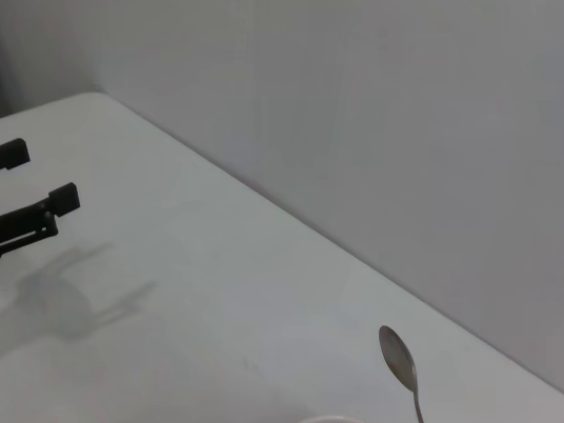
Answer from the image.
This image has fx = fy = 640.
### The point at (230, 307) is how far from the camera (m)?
Approximately 0.534 metres.

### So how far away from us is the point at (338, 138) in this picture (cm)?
Approximately 54.0 centimetres.

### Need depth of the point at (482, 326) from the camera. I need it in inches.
Approximately 20.2 inches.

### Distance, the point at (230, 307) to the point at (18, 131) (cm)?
Approximately 37.3 centimetres.

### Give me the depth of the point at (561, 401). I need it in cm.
Approximately 47.8 centimetres.

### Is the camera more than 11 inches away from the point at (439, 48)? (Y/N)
Y.

